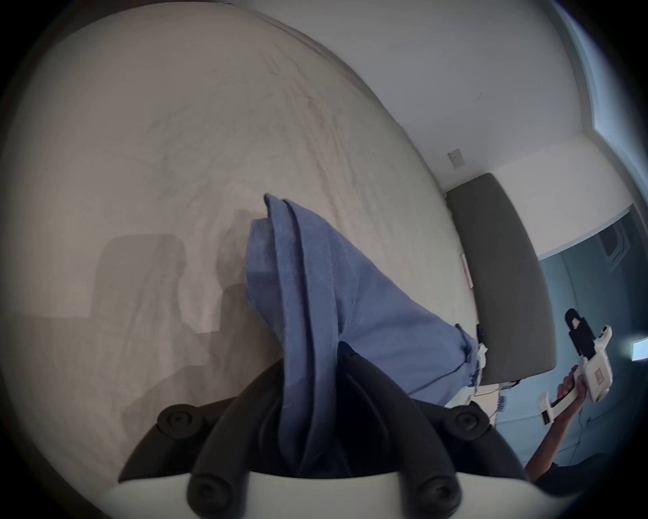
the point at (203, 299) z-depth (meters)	0.085
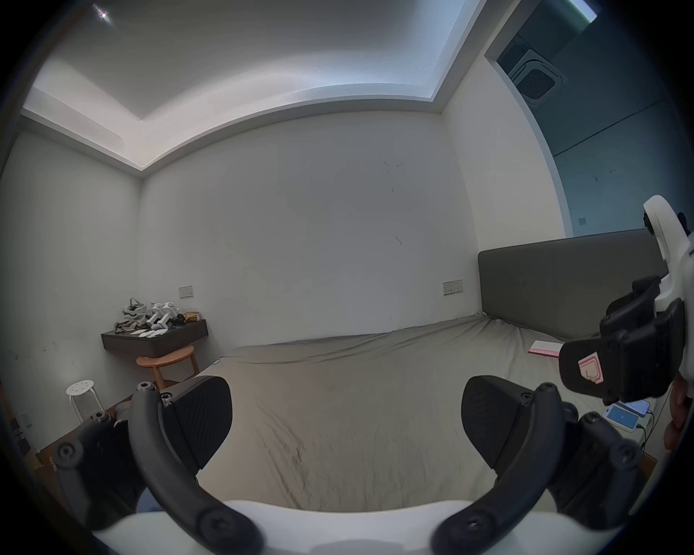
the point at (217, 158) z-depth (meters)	1.405
